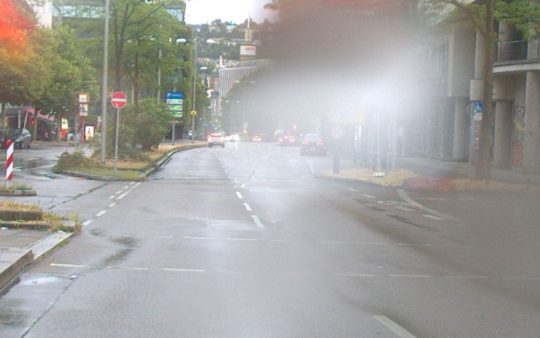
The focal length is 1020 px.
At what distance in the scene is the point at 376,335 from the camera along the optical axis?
8.50m

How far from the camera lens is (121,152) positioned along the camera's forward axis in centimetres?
4801

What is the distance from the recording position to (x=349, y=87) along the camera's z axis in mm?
41967

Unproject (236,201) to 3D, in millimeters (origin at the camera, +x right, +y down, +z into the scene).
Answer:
(-881, 807, 26555)

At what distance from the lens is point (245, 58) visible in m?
41.8

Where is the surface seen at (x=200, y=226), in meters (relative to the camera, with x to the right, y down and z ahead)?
(-1.28, 1.01, 18.74)

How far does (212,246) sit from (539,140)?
1346 inches

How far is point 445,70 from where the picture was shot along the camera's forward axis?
68.3 metres

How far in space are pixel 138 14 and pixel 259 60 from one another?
11.0 m

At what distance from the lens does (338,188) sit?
112ft

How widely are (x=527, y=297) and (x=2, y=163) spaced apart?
62.9ft

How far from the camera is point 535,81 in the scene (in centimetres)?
4668

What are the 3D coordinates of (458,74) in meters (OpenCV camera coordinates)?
(12.27, -5.91, 66.74)

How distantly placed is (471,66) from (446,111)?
26.3ft

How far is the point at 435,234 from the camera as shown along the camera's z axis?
61.5 feet

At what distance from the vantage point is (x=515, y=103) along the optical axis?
174ft

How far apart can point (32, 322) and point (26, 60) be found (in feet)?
239
